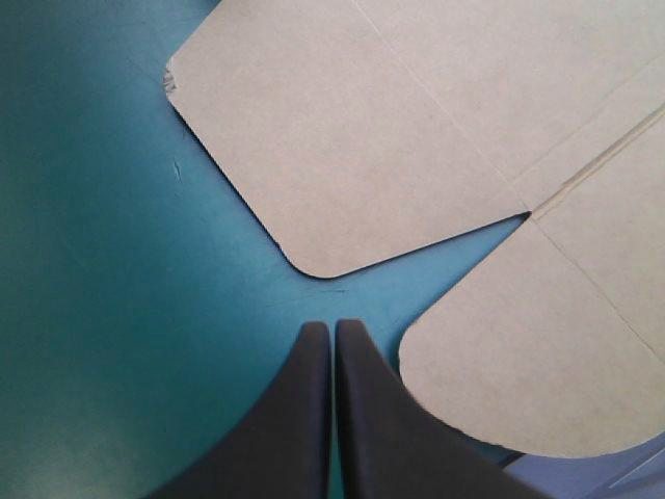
[request] Looking through the wrist camera, do I go up or down to face the box at 415,125 head-on?
[reply] up
[request] Approach-axis distance from fingertips to the box at 415,125, please.
[reply] roughly 13.1 cm
[request] Where does the box at 415,125 sit, left or right, with respect to the gripper?
[reply] right
